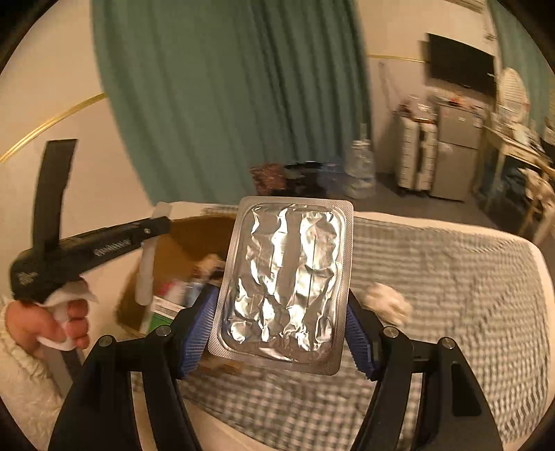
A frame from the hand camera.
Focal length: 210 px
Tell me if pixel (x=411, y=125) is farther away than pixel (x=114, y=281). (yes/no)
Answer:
Yes.
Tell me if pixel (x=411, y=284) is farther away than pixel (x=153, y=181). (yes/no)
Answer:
No.
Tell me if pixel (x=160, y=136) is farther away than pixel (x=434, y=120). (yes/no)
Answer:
No.
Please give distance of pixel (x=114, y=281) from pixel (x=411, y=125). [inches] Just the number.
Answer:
71.0
